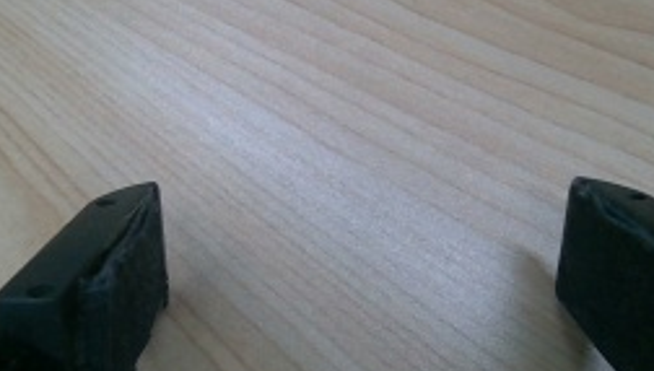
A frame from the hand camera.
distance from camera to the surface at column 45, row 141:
13.2 cm.
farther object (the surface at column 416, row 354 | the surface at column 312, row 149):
The surface at column 312, row 149.
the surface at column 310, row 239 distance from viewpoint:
12.2 cm.
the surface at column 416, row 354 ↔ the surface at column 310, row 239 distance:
3.2 cm.
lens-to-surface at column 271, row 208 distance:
12.5 cm.
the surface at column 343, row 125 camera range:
13.6 cm.
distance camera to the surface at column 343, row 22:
15.0 cm.
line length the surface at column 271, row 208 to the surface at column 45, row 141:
5.7 cm.
